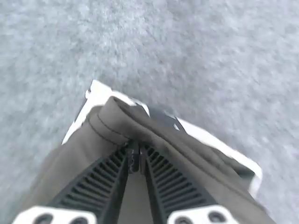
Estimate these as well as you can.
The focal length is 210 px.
- the white shirt at (210, 137) depth value (millimeters): 190
- point (40, 76) z-depth (millimeters): 145
- point (101, 52) z-depth (millimeters): 160
